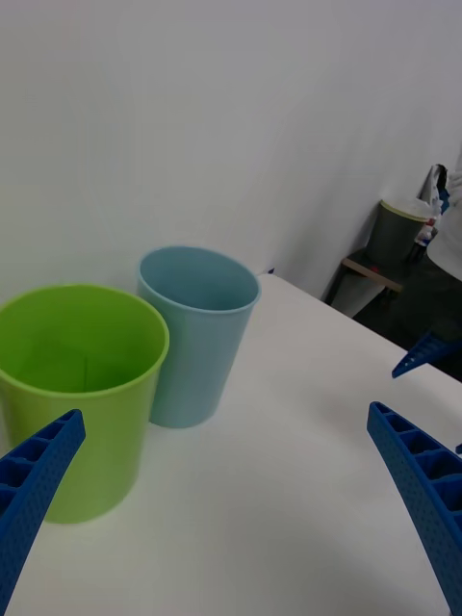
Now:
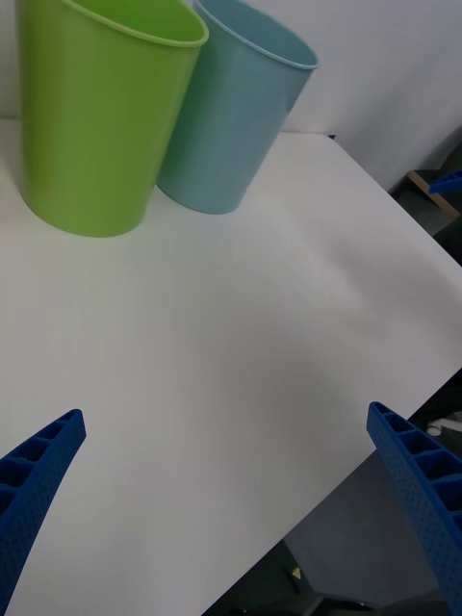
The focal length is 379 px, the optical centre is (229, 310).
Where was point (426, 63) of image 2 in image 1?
[329, 190]
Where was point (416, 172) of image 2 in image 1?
[349, 258]
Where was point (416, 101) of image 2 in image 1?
[330, 216]
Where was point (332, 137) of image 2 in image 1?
[272, 271]
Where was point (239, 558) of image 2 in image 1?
out of view
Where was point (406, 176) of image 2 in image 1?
[341, 264]
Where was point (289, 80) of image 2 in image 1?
[239, 319]
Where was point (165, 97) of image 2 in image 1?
[142, 402]
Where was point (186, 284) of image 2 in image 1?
[199, 529]
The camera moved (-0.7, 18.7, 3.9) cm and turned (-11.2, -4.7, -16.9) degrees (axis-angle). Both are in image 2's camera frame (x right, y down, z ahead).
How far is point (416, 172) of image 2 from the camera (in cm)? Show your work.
Same point in image 1: (349, 258)
Lens distortion: small
Without the rotation = (349, 258) rotated by (11.2, 4.7, 16.9) degrees = (411, 223)
Disparity in y = 223 - 172 = 51 px
Pixels from centre = 223 - 310 = -87 px
Depth = (focal length * move down - pixels from centre * move ahead) / disparity = (379 * 18.7 - (-87) * 3.9) / 51 = (7087.3 - (-339.3)) / 51 = 7426.6 / 51 = 145.6 cm
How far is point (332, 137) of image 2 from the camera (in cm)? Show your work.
Same point in image 1: (272, 271)
Lens distortion: small
Without the rotation = (272, 271) rotated by (11.2, 4.7, 16.9) degrees = (327, 214)
Disparity in y = 214 - 137 = 77 px
Pixels from centre = 214 - 310 = -96 px
Depth = (focal length * move down - pixels from centre * move ahead) / disparity = (379 * 18.7 - (-96) * 3.9) / 77 = (7087.3 - (-374.4)) / 77 = 7461.7 / 77 = 96.9 cm
